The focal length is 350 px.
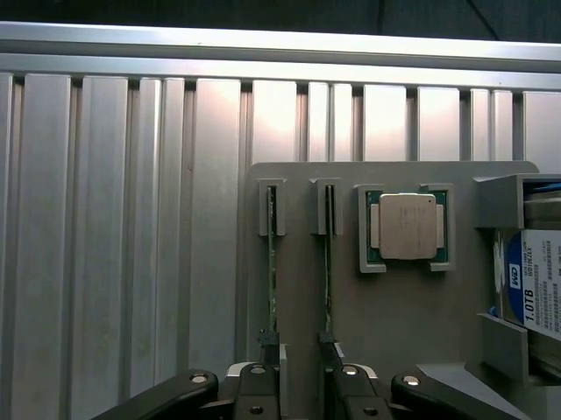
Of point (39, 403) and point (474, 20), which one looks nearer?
point (39, 403)

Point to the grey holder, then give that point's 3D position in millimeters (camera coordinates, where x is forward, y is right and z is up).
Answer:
(394, 333), at (235, 79, -82)

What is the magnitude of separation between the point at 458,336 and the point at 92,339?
25.2 centimetres

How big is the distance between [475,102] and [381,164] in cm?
8.8

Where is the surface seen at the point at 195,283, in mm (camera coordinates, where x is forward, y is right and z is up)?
(238, -58, -48)

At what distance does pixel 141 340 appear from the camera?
0.236m

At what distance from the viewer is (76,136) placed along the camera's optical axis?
24.1cm

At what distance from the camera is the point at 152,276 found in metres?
0.238

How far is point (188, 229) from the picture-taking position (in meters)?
0.241

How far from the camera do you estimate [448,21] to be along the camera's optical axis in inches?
45.55

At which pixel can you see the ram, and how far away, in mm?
(326, 289), 221 mm

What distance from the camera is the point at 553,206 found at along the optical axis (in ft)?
0.605

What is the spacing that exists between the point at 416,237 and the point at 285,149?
10.7cm

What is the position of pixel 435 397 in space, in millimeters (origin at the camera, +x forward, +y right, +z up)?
(91, 42, -49)

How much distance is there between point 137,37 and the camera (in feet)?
0.797

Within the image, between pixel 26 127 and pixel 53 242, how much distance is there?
3.28 inches

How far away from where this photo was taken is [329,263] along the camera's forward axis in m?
0.215

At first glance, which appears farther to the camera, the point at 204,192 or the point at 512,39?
the point at 512,39
